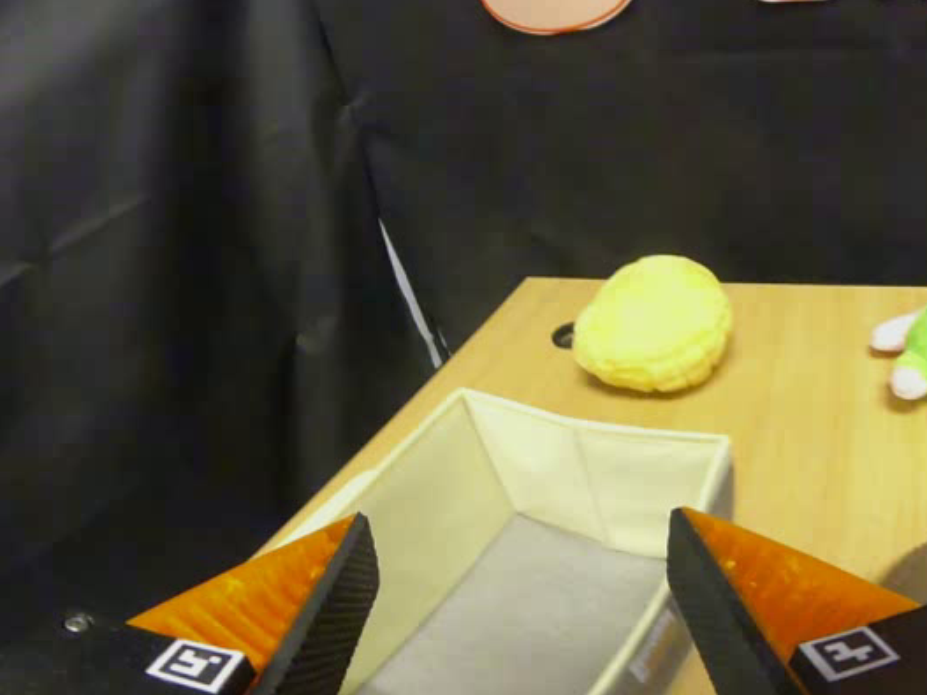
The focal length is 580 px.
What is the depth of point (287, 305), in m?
0.920
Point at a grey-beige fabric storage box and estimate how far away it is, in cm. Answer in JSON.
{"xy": [523, 650], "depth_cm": 32.1}
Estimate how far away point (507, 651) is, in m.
0.322
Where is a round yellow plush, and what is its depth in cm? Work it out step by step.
Location: (655, 319)
Endpoints: (576, 323), (730, 323)
Size in the image = 730 - 576 = 154 px
Actual size ≈ 15.0 cm
Distance = focal length * actual size / size in the image = 580 * 15.0 / 154 = 56.5 cm
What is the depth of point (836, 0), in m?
0.529
